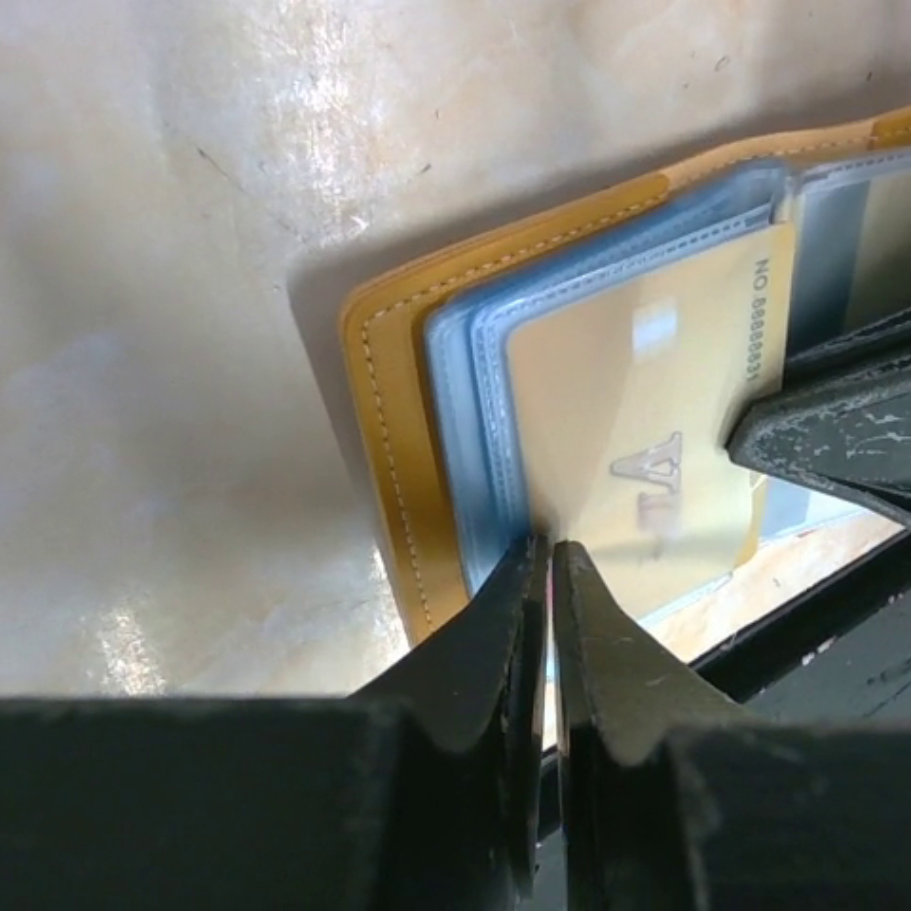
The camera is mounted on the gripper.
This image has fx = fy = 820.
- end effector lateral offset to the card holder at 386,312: 2.1 centimeters left
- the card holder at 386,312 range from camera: 11.2 centimeters
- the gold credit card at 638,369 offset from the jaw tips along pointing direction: 1.8 centimeters
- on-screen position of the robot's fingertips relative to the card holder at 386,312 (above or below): below
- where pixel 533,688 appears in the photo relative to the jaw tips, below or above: below
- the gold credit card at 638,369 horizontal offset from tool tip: 1.6 centimeters right
